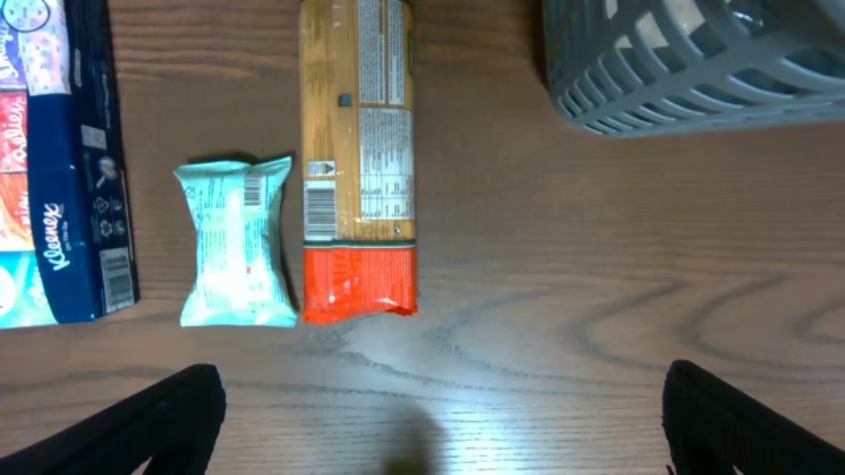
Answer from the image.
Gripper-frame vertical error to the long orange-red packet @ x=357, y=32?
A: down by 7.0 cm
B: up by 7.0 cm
B
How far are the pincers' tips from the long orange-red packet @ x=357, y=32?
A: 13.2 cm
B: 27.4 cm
B
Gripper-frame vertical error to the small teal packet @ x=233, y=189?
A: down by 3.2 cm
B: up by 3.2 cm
A
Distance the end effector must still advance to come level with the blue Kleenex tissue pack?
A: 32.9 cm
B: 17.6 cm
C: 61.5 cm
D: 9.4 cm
B
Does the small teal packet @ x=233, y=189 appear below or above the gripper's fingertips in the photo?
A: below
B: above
B
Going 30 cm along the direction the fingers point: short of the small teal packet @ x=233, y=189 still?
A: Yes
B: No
B
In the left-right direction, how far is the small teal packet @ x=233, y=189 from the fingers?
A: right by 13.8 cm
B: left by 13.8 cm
B
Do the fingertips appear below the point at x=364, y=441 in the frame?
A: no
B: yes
A
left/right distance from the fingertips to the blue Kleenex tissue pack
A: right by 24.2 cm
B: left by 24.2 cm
B
